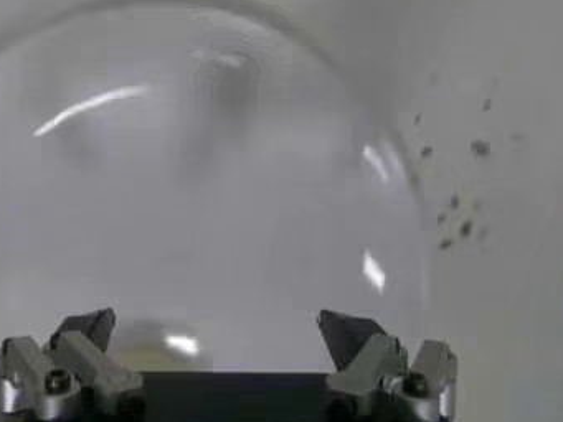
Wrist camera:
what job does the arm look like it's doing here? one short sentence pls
It seems to be reaching toward a large round shiny dish, but the exact task isn't clear.
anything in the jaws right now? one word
Nothing
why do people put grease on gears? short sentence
Grease cuts friction and wear between the gear teeth.
Depth reading at the plate at pixel (156,267)?
Approximately 325mm.
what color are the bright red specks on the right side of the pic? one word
Dark
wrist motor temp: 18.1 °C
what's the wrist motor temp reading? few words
18.1 °C
Say the depth of the surface at (402,17).
Approximately 374mm.
